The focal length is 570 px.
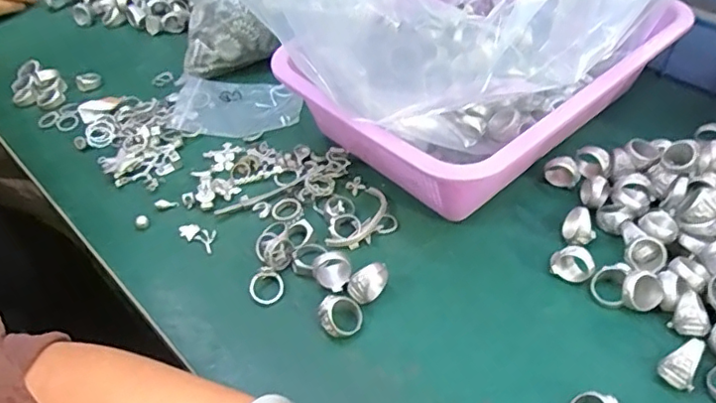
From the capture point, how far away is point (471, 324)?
0.363 m

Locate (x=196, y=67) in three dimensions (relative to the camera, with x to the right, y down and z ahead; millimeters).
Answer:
(-162, -135, 569)

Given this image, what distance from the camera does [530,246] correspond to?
15.88 inches

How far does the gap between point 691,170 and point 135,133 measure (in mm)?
452

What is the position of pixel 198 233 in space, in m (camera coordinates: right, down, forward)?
(-0.120, 0.024, 0.427)

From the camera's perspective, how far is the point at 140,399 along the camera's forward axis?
253 millimetres

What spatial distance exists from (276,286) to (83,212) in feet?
0.593

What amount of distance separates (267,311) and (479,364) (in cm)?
14.2

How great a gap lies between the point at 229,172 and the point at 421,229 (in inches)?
6.69

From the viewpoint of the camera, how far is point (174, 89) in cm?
56.9

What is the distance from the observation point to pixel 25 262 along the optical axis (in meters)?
0.837

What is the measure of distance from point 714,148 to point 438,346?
9.47 inches

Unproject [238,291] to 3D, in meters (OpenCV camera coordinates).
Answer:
(-0.082, 0.061, 0.386)

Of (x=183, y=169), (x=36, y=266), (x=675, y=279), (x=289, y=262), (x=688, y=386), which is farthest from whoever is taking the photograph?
(x=36, y=266)

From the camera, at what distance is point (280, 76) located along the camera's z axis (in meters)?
0.445

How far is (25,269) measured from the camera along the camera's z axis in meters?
0.843

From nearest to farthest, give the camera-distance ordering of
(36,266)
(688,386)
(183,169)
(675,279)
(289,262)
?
(688,386), (675,279), (289,262), (183,169), (36,266)

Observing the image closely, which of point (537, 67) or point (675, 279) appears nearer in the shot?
point (675, 279)

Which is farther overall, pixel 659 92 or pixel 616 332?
pixel 659 92

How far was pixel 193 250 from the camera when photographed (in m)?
0.421

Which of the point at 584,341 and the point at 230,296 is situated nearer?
the point at 584,341

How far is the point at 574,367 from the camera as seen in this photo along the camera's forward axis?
33.7cm

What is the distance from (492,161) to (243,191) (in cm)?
20.5
